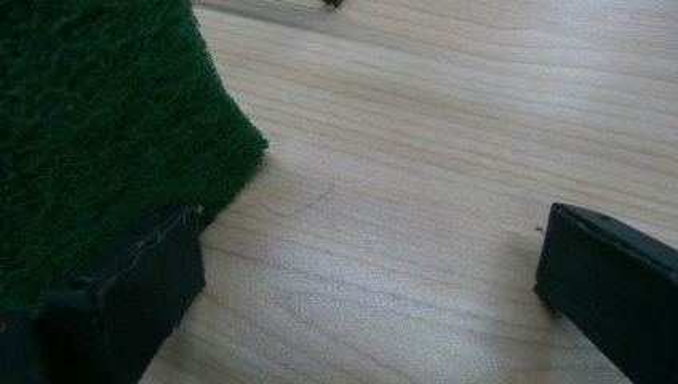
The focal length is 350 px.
Is the point at 55,242 more distant from the camera than 10 centimeters? no
Is the point at 67,216 more distant from the camera than 5 centimeters? yes
Is the point at 368,124 more distant from the camera than 20 centimeters? no
Is the point at 178,181 more distant from the camera than 4 centimeters? yes
Is the point at 77,244 more distant from the camera than 9.1 centimeters? no
Is the point at 261,141 more distant from the camera than 6 centimeters? yes
depth of the point at 101,223 6.7 centimeters
